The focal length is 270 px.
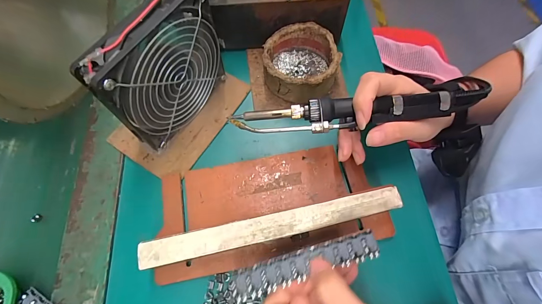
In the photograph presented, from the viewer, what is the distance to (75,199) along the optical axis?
0.27 meters

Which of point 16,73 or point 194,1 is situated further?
point 16,73

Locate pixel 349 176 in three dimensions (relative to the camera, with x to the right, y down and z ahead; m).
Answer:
(0.078, 0.024, 0.271)

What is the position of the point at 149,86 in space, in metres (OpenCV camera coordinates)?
(-0.099, -0.053, 0.220)

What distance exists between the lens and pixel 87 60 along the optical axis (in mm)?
188

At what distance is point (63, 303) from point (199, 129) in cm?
19.8

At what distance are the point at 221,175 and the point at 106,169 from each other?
12.2cm

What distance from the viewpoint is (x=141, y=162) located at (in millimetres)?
288

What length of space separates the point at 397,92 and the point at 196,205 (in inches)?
8.20

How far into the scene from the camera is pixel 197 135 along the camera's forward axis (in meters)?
0.30

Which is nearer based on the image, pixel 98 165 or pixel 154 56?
pixel 154 56

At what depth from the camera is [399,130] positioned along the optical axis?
229mm

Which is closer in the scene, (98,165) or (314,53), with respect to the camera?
(98,165)

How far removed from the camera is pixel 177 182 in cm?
27.6

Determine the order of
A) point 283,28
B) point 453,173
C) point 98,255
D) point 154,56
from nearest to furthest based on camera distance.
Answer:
1. point 154,56
2. point 98,255
3. point 453,173
4. point 283,28

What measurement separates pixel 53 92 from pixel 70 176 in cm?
9.0

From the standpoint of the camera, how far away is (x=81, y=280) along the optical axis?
0.799 ft

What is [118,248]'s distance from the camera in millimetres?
258

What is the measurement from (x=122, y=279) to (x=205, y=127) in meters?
0.17

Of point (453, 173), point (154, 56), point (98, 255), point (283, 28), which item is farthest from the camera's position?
point (283, 28)

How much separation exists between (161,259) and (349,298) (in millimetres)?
144

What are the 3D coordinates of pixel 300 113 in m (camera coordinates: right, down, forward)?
(0.025, -0.033, 0.234)

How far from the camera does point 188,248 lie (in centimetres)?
21.8
